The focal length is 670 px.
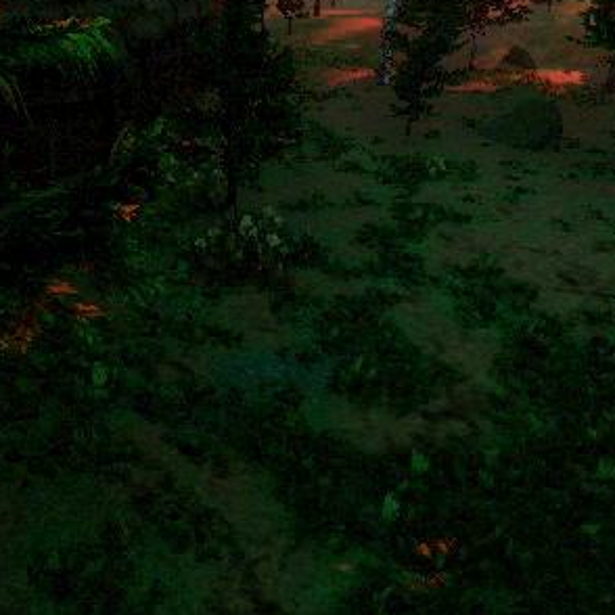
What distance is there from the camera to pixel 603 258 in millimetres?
16294

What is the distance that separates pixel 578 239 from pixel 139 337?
1149cm

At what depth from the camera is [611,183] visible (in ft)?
71.1

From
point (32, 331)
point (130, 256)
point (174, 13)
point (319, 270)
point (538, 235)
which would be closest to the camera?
point (32, 331)

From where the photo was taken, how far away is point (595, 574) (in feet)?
25.8

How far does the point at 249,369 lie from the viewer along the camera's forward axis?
1096 centimetres

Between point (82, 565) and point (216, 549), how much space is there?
4.28 ft

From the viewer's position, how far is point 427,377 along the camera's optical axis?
36.7 ft

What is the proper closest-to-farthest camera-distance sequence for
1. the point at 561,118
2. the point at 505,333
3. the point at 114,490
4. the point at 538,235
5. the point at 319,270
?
1. the point at 114,490
2. the point at 505,333
3. the point at 319,270
4. the point at 538,235
5. the point at 561,118

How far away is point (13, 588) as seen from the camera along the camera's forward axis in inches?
249

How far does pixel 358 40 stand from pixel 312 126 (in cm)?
1866

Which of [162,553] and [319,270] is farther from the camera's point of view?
[319,270]

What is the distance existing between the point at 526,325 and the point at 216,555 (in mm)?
8286

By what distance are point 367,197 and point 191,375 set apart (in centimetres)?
1001

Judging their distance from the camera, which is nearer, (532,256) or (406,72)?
(532,256)

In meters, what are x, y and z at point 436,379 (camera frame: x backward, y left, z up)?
(-11.14, -2.04, -1.11)

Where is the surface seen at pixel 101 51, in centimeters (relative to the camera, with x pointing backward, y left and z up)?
(-236, 77, 95)

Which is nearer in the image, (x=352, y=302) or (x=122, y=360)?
(x=122, y=360)

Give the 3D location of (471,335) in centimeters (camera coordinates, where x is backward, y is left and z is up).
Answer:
(-1255, -295, -46)

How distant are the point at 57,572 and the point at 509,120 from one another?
23.8 metres

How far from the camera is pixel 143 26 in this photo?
69.6 ft

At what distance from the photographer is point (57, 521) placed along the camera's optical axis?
700 cm

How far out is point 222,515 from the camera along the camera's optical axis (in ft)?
24.1
